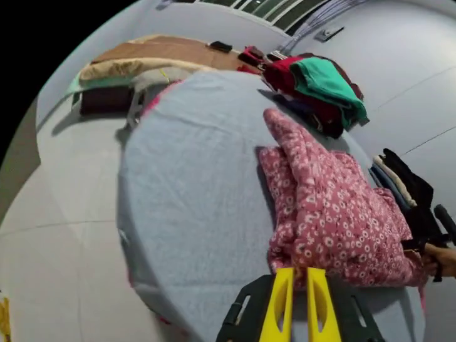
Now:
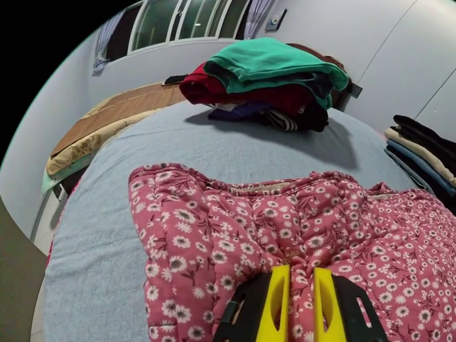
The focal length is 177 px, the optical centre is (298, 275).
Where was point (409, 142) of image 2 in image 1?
[388, 168]
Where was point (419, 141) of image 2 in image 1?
[395, 170]
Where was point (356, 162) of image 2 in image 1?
hidden
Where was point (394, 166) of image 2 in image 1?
[371, 181]
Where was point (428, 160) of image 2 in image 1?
[397, 183]
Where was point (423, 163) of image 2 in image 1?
[393, 185]
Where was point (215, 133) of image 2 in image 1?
[278, 110]
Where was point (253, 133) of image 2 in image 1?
[298, 122]
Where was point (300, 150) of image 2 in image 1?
[321, 144]
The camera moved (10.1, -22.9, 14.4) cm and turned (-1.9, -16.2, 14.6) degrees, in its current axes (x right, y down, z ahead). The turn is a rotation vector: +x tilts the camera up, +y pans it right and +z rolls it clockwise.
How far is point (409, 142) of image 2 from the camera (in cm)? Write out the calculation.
Same point in image 1: (388, 168)
Lens distortion: too large to triangulate
Depth ≈ 48.1 cm
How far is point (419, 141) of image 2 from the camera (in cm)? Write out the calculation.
Same point in image 1: (395, 170)
Lens distortion: too large to triangulate
Depth ≈ 45.4 cm
